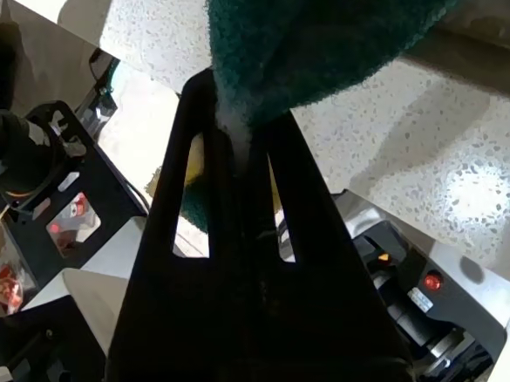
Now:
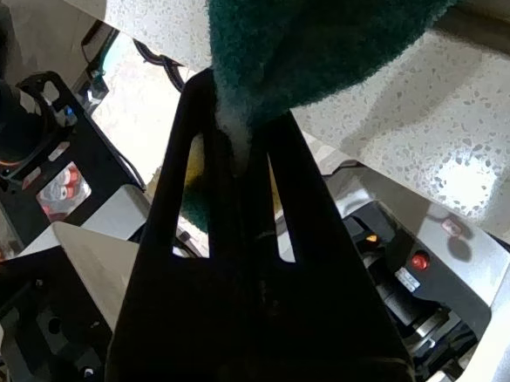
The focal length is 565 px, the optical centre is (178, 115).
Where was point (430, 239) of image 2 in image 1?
[442, 259]
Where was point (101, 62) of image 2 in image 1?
[109, 79]
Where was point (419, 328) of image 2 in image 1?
[434, 348]
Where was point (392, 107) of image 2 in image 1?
[400, 148]
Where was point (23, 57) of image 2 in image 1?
[33, 74]
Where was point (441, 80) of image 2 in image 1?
[449, 122]
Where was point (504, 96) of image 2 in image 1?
out of view
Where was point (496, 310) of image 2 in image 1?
out of view
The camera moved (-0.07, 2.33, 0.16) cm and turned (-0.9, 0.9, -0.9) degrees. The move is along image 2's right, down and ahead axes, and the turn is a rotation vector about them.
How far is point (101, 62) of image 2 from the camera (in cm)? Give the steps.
In image 1: (109, 79)
Lens distortion: small
Corrected for the turn = (109, 79) rotated by (0.9, -0.9, 0.9) degrees = (101, 69)
Disparity in y = 69 - 62 = 7 px, too small to triangulate
Depth by eye ≈ 197.6 cm
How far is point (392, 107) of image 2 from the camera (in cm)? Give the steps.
In image 1: (400, 148)
Lens distortion: small
Corrected for the turn = (400, 148) rotated by (0.9, -0.9, 0.9) degrees = (389, 142)
Disparity in y = 142 - 107 = 35 px
Pixels from centre = 142 - 115 = 27 px
Depth = (focal length * move down - pixels from centre * move ahead) / disparity = (565 * 2.33 - 27 * 0.16) / 35 = (1316.45 - 4.32) / 35 = 1312.13 / 35 = 37.5 cm
